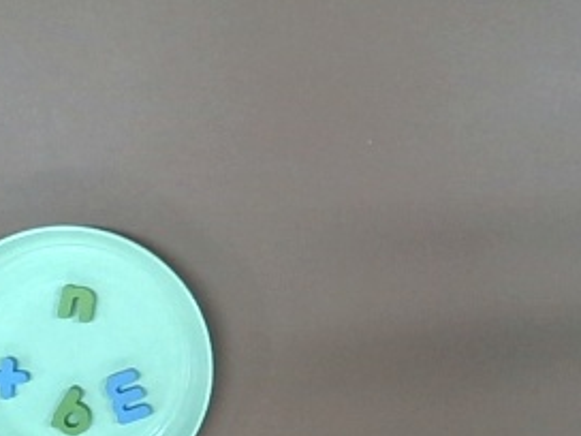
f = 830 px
The camera is separated from the spot at pixel (475, 120) by sixty centimetres.
The Euclidean distance from the spot at pixel (116, 208) to the spot at pixel (475, 120) measures twenty-six centimetres.
Looking through the camera, the spot at pixel (470, 24) is about sixty centimetres away.
The estimated depth of the spot at pixel (116, 208) from the camera is fifty-nine centimetres.
The spot at pixel (41, 332) has a depth from the camera of fifty-eight centimetres.
